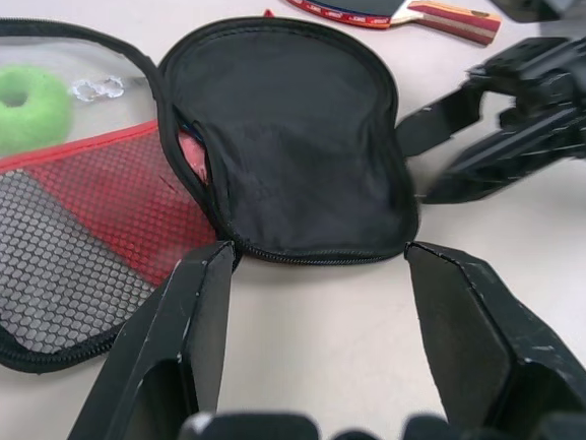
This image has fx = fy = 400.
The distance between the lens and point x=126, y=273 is 178 mm.
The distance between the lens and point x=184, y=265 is 79 mm.
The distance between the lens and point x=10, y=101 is 237 mm.
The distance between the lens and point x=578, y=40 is 176 mm.
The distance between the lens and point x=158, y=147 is 226 mm.
